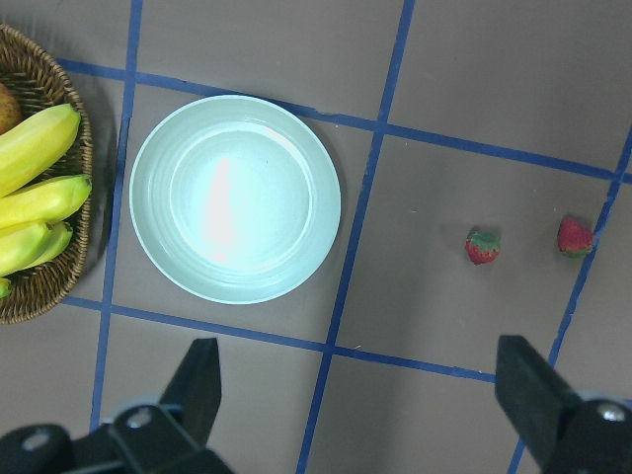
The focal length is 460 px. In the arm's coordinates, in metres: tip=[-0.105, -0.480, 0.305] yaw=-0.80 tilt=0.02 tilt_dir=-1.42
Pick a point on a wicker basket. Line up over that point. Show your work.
Wicker basket: at (32, 74)
Spot straight below the gripper: (336, 210)
Offset right in the picture ≈ -0.273 m
Offset up in the picture ≈ 0.130 m
Picture right, in the arm's axes = (cos(yaw), sin(yaw)) = (cos(-0.80), sin(-0.80)) = (0.697, -0.717)
Picture up, in the arm's axes = (-sin(yaw), cos(yaw)) = (0.717, 0.697)
Move = offset right × picture right + offset up × picture up = -0.273 × (0.697, -0.717) + 0.130 × (0.717, 0.697) = (-0.097, 0.286) m
Goal = tip + move = (-0.105, -0.480) + (-0.097, 0.286) = (-0.202, -0.194) m
Length of the move = √((-0.097)² + 0.286²) = 0.302 m
Lined up before moving (within 0.02 m)? 0.302 ≥ 0.02, so no
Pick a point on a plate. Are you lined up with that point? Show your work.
Plate: at (235, 188)
Spot straight below the gripper: (336, 210)
Offset right in the picture ≈ -0.097 m
Offset up in the picture ≈ 0.023 m
Picture right, in the arm's axes = (cos(yaw), sin(yaw)) = (cos(-0.80), sin(-0.80)) = (0.697, -0.717)
Picture up, in the arm's axes = (-sin(yaw), cos(yaw)) = (0.717, 0.697)
Move = offset right × picture right + offset up × picture up = -0.097 × (0.697, -0.717) + 0.023 × (0.717, 0.697) = (-0.051, 0.086) m
Goal = tip + move = (-0.105, -0.480) + (-0.051, 0.086) = (-0.156, -0.394) m
Length of the move = √((-0.051)² + 0.086²) = 0.100 m
Lined up (within 0.02 m)? 0.100 ≥ 0.02, so no
